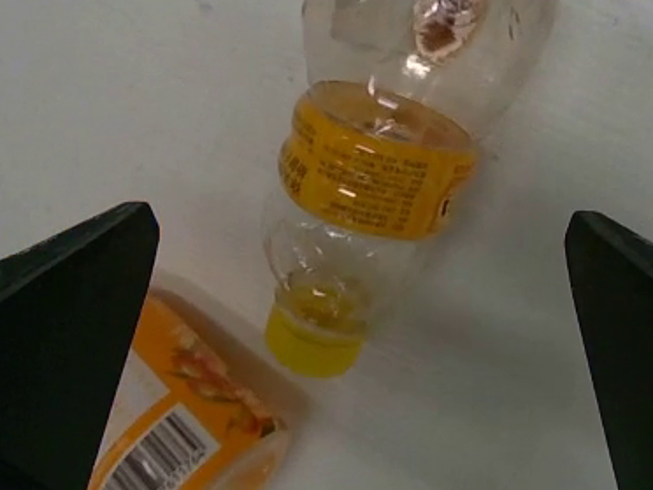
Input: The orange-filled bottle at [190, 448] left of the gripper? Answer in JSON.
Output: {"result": true}
